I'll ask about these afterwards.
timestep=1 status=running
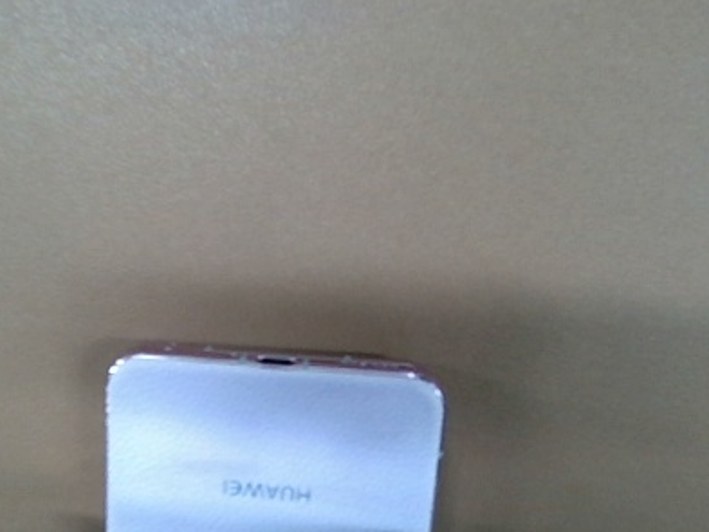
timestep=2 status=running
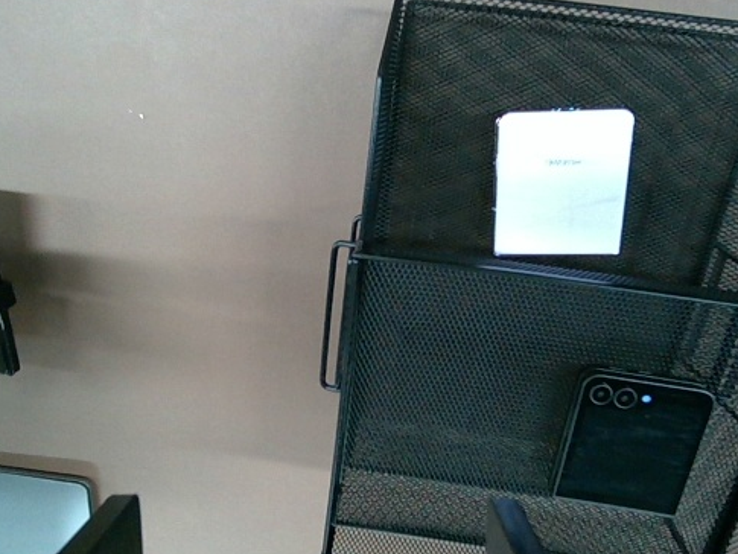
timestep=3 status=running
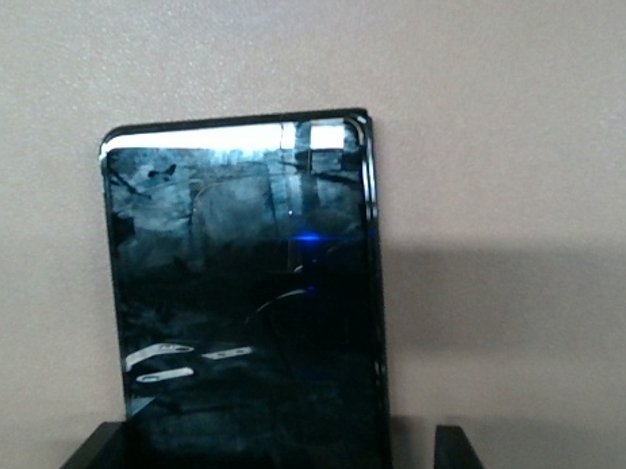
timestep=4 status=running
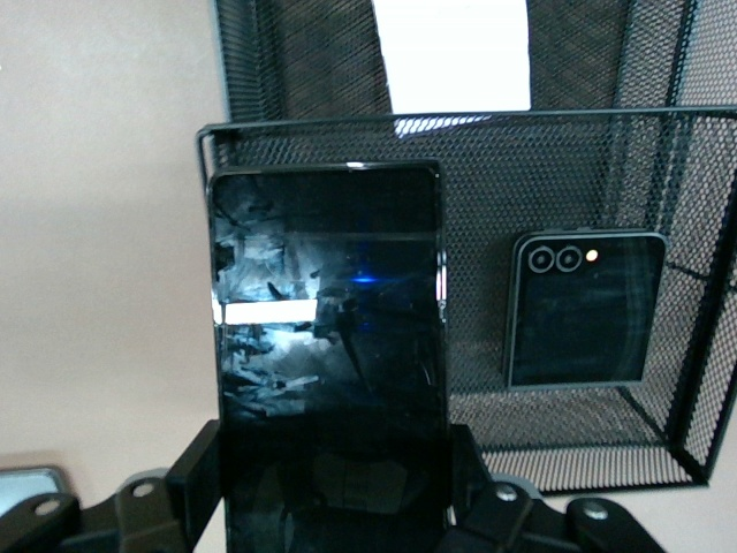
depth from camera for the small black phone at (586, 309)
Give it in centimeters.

About 22.1 cm.

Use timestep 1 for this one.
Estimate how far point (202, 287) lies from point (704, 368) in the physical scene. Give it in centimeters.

About 12.1 cm.

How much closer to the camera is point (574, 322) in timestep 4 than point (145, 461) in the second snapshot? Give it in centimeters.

30.7 cm.

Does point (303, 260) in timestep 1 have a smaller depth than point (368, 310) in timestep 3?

No.

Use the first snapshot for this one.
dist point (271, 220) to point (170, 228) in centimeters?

About 2.3 cm.

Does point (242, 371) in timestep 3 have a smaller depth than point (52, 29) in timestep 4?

Yes.

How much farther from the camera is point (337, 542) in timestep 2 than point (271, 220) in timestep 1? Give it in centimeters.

20.5 cm.

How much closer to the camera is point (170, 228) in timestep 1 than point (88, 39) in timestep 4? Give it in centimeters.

13.4 cm.

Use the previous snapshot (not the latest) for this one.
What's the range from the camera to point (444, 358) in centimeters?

About 15.1 cm.

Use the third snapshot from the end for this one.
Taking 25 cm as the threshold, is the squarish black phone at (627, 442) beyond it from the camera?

Yes.

